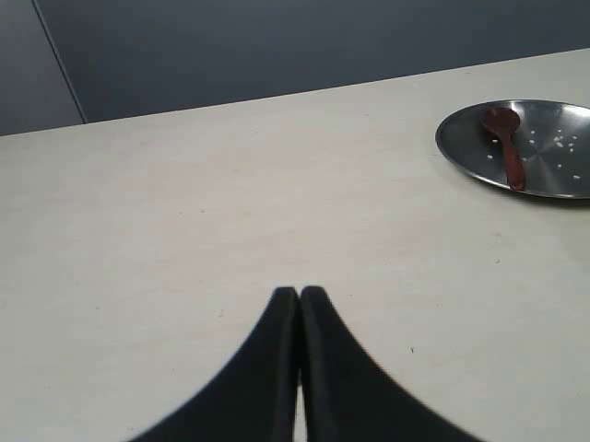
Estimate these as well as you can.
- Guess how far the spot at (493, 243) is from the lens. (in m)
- It's roughly 0.368 m from the lens.
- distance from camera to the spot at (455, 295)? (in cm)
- Depth: 32.8 cm.
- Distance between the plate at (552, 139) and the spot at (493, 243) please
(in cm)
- Approximately 18.9 cm.
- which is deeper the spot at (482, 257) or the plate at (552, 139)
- It's the plate at (552, 139).
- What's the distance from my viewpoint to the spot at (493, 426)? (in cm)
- Around 25.0 cm.
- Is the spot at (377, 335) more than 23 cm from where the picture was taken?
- yes
